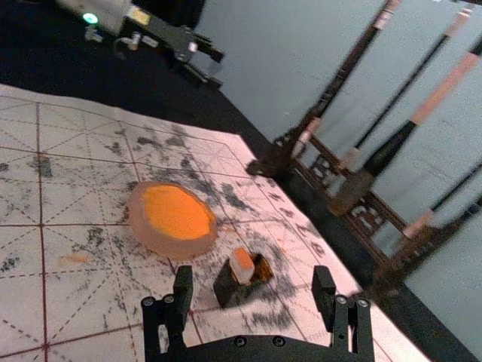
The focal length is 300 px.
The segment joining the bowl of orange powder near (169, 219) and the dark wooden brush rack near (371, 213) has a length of 26 centimetres.
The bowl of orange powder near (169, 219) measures 9 centimetres across.
